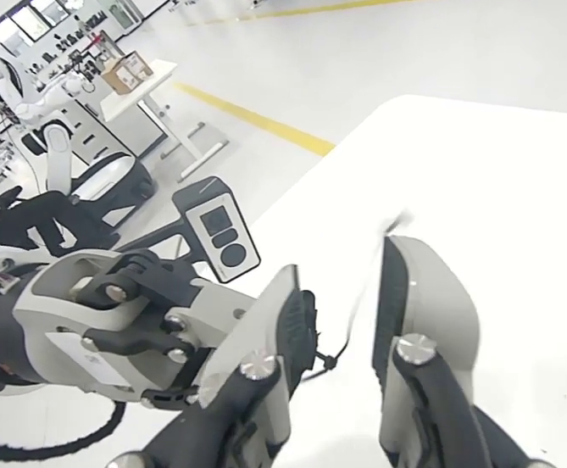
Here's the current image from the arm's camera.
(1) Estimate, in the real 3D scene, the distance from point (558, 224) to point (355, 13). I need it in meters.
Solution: 3.59 meters
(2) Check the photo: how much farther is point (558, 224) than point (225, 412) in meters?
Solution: 0.29 meters
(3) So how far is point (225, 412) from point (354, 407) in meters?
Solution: 0.33 meters
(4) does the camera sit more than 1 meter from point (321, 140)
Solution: yes
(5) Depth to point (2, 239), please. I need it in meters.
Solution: 2.74 meters
